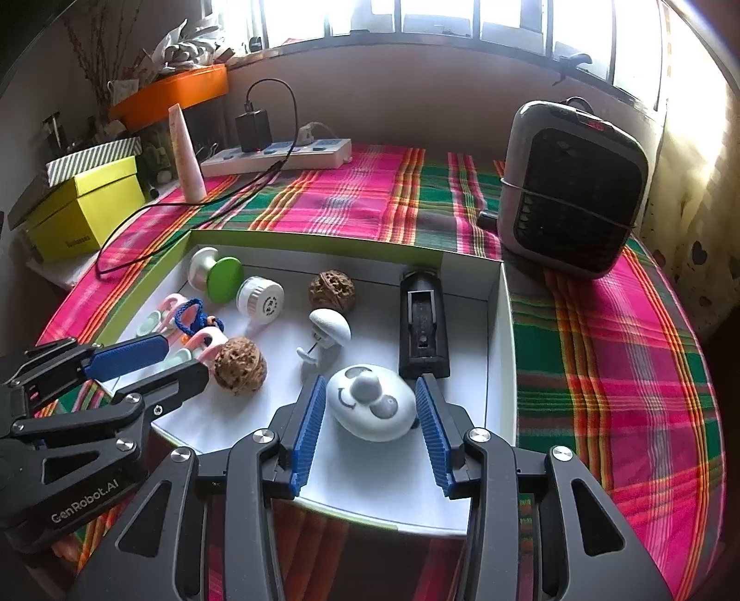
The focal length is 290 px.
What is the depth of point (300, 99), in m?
0.443
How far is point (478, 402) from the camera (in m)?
0.136
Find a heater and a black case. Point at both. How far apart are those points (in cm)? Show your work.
Heater: at (571, 184), depth ≈ 14.6 cm
Black case: at (423, 323), depth ≈ 14.6 cm
Difference in the image plane ≈ 14.8 cm
Depth difference = 14.6 - 14.6 = 0.0 cm
Total distance = sqrt(difference in the image plane^2 + depth difference^2) = sqrt(14.8^2 + 0.0^2) = 14.8 cm
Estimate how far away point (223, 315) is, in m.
0.182
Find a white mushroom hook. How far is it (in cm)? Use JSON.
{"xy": [328, 325], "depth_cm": 14.4}
